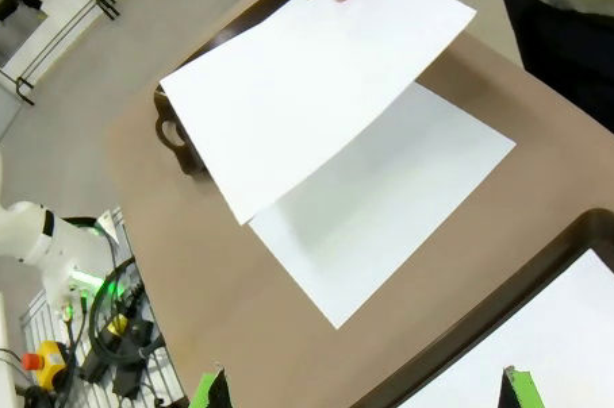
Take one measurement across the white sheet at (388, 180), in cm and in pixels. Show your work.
Real size ≈ 29.3 cm
Opposite edges: (292, 276), (460, 109)
Size in pixels = √((460 − 292)² + (276 − 109)²) = 237 px
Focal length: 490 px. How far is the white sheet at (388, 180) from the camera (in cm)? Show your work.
Depth = focal length × real size / size in pixels = 490 × 29.3 / 237 = 60.6 cm
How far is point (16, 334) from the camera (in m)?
0.999
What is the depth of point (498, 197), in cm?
52.2
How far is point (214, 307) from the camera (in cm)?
61.8
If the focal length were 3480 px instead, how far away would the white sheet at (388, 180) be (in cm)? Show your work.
Depth = focal length × real size / size in pixels = 3480 × 29.3 / 237 = 430.2 cm
